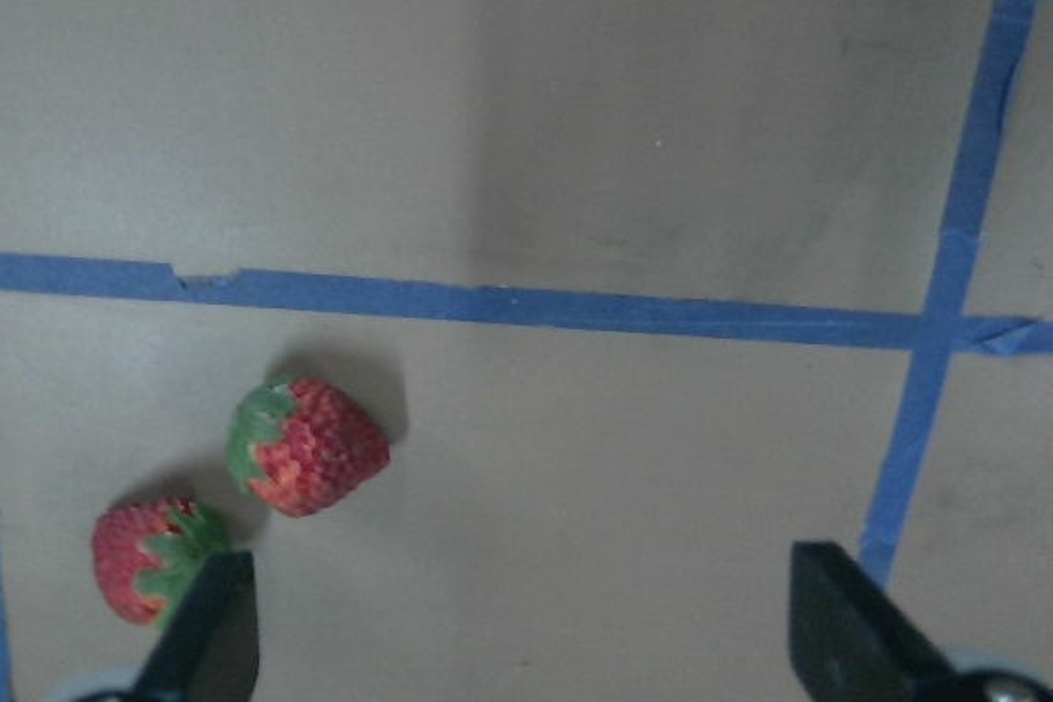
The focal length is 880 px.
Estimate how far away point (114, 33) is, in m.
0.195
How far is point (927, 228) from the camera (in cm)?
21.0
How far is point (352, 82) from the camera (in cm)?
19.9
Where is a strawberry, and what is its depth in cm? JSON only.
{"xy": [307, 445], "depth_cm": 19.8}
